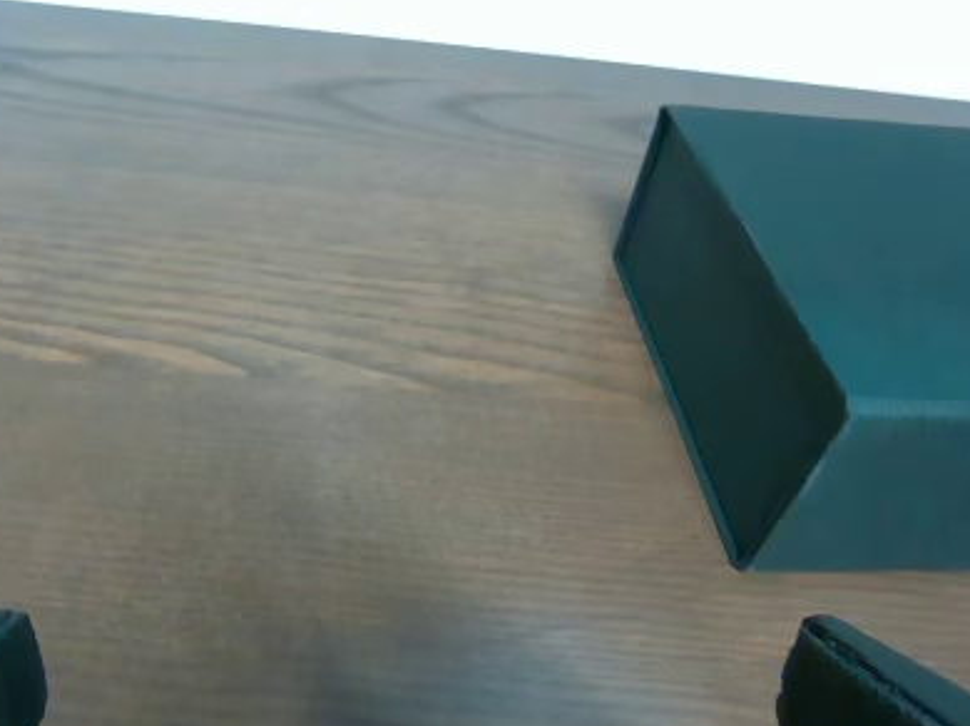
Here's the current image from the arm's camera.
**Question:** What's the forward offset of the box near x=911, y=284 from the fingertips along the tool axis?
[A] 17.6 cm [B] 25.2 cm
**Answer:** A

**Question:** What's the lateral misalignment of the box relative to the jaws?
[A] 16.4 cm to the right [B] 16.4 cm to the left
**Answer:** A

